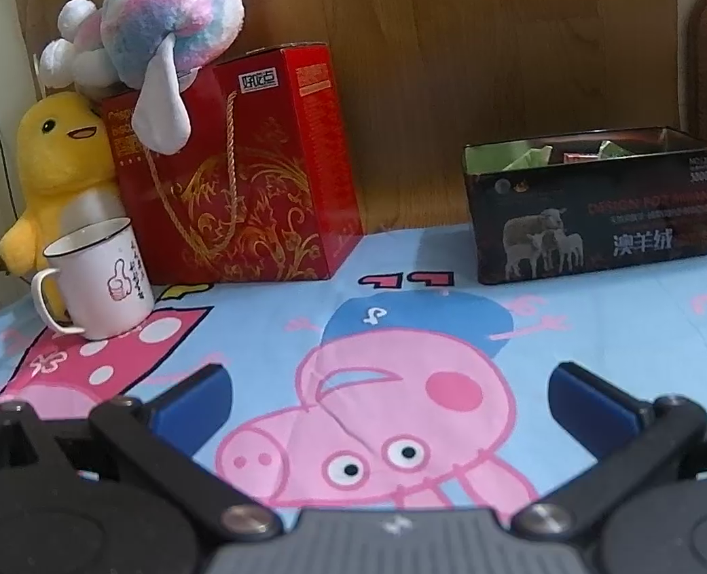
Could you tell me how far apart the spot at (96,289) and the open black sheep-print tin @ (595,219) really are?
about 39.7cm
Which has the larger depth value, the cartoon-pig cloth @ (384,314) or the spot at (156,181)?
the spot at (156,181)
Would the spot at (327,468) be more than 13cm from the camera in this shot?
yes
